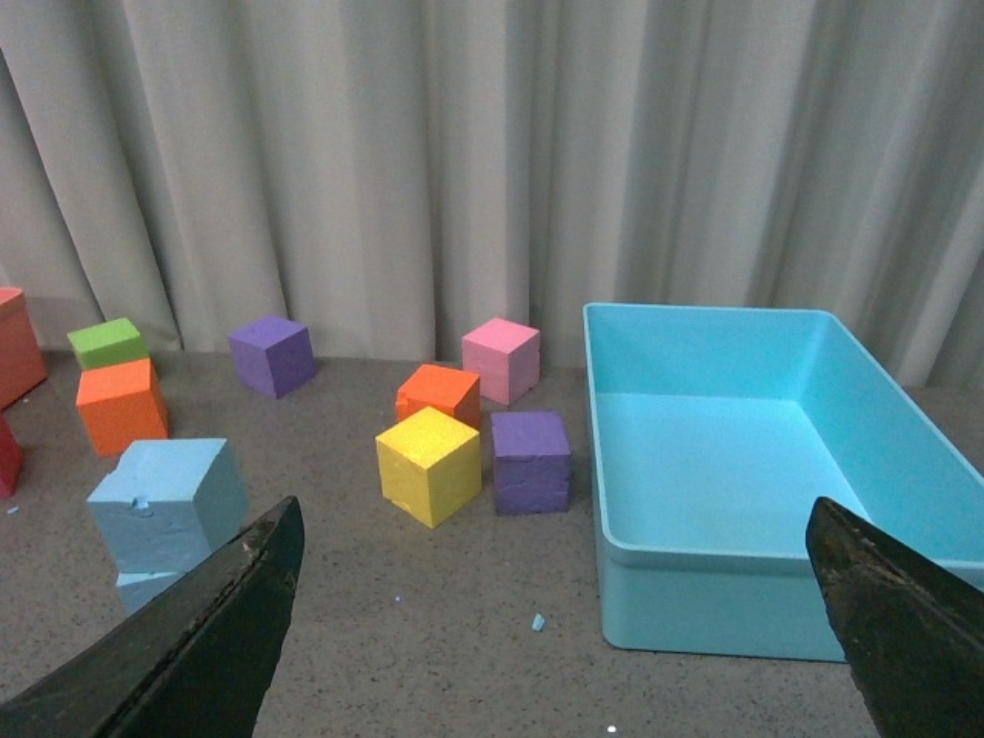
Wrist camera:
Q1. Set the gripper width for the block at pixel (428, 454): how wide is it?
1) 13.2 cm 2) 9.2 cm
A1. 2

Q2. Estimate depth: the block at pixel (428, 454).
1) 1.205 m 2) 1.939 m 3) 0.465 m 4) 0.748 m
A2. 3

